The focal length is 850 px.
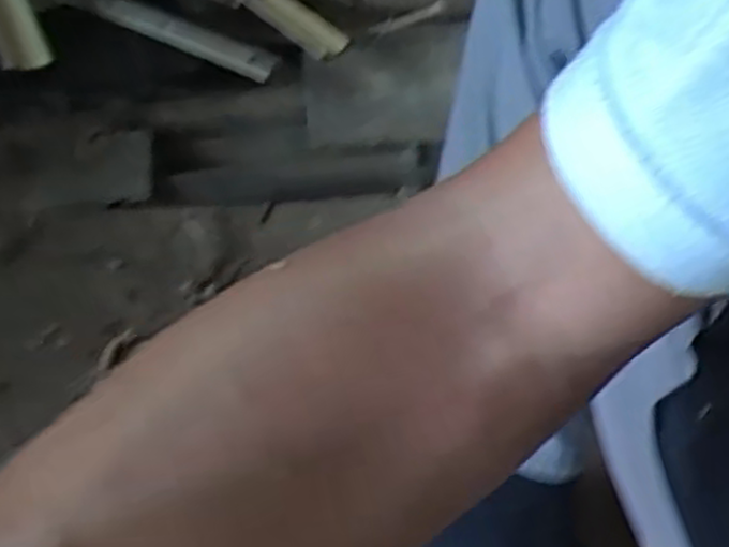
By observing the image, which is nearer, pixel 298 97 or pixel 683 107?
pixel 683 107

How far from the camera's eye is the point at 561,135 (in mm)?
169

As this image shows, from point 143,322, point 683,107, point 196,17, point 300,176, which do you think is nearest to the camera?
point 683,107

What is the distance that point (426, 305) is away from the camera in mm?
173

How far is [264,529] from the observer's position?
0.17 m

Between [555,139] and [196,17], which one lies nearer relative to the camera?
[555,139]

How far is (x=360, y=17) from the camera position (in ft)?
3.25

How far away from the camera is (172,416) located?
0.535 ft

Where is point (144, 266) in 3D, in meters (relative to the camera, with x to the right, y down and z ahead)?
(-0.196, -0.006, 0.760)

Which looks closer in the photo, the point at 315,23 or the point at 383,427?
the point at 383,427

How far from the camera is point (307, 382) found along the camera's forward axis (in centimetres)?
16.8

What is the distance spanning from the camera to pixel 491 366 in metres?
0.18

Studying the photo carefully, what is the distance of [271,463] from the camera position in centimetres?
16.4

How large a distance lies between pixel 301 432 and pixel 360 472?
1.6 cm

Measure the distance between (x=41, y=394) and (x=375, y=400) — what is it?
56.2 centimetres

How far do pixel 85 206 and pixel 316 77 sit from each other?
0.966ft

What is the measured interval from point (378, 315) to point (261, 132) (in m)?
0.80

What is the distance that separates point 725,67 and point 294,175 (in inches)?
28.09

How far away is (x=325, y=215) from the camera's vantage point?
831mm

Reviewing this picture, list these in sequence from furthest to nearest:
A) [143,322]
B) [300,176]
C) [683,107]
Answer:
1. [300,176]
2. [143,322]
3. [683,107]

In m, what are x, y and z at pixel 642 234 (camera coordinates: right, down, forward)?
(0.054, -0.008, 0.162)

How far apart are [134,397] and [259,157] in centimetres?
81.8

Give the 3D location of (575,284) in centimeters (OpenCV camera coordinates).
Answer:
(4.3, 0.2, 17.3)
